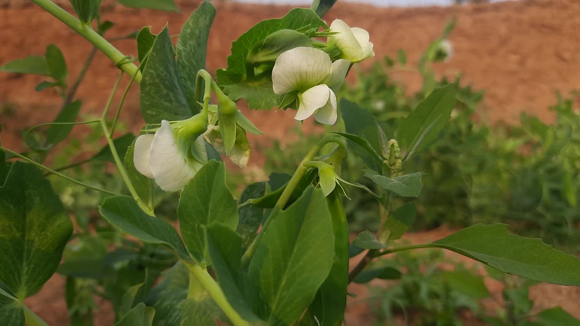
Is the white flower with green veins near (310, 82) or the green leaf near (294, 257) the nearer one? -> The green leaf.
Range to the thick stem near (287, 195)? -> 20.6 centimetres.
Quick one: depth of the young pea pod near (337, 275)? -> 19.9 centimetres.
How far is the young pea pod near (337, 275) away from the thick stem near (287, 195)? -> 3.2 centimetres.
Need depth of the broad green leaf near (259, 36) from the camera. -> 22.3 centimetres.
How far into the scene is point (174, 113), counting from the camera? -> 22.4 centimetres.
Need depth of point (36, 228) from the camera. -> 21.8 centimetres.
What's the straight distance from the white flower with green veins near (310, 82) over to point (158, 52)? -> 5.3 centimetres.
